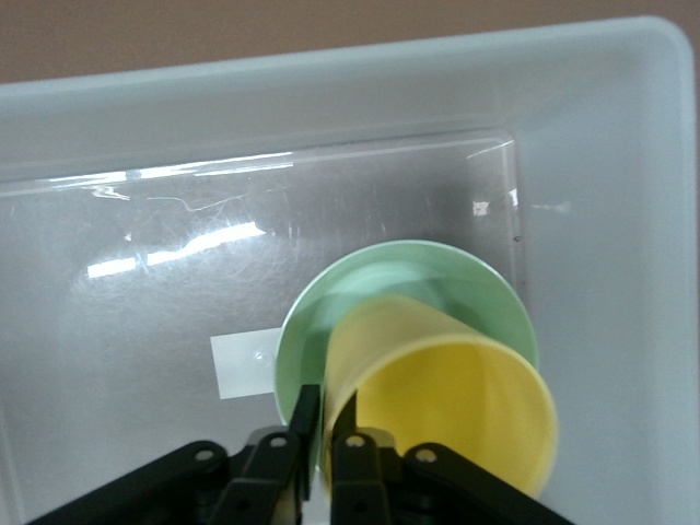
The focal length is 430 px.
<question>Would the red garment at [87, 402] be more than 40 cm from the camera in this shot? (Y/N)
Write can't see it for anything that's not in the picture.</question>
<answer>can't see it</answer>
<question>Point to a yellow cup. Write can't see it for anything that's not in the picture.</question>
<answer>[443, 399]</answer>
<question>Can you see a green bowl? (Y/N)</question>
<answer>Y</answer>
